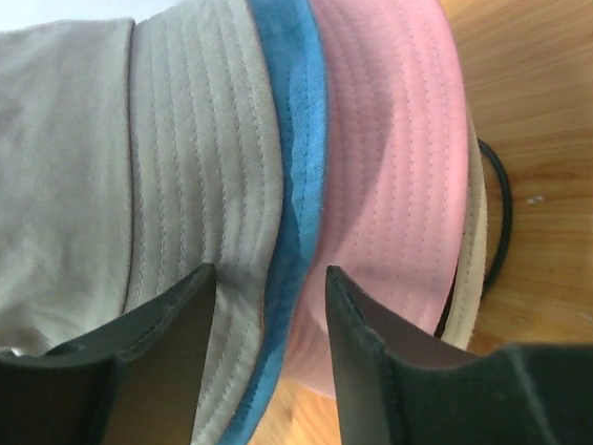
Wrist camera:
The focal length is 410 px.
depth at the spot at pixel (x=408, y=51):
0.145 m
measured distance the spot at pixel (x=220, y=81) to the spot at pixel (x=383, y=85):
0.057 m
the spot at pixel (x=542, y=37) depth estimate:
0.241 m
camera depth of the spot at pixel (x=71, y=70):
0.143 m
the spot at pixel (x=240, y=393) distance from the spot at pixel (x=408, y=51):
0.133 m
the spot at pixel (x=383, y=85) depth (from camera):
0.144 m
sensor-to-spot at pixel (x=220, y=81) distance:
0.133 m
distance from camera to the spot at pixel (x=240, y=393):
0.139 m
